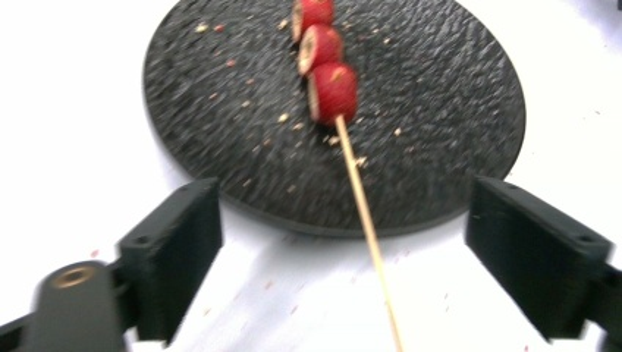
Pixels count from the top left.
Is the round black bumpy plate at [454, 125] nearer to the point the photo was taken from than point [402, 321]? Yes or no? No
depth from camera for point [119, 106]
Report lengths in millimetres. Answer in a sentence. From the lens, point [119, 106] is about 177 millimetres away.
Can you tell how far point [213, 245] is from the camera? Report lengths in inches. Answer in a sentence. Point [213, 245] sits 3.6 inches from the camera.
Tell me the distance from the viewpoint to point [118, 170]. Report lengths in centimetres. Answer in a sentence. Seen from the camera, point [118, 170] lies at a depth of 15.8 centimetres.
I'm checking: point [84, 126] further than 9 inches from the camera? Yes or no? No
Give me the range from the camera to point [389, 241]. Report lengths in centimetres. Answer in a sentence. In this image, the depth of point [389, 241] is roughly 15.2 centimetres.
